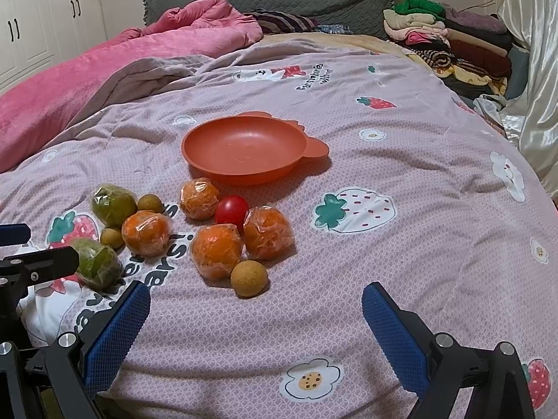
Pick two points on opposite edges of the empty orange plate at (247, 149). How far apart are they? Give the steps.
Real size ≈ 13.9 cm
Opposite edges: (182, 155), (312, 145)
Apparent size = √((312 − 182)² + (155 − 145)²) = 130 px
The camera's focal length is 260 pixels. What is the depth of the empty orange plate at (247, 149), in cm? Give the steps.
Depth = focal length × real size ÷ apparent size = 260 × 13.9 ÷ 130 = 27.8 cm
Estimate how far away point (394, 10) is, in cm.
127.2
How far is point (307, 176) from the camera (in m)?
0.249
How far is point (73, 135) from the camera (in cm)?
39.2
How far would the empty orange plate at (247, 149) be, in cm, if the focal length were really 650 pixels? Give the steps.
Depth = focal length × real size ÷ apparent size = 650 × 13.9 ÷ 130 = 69.5 cm
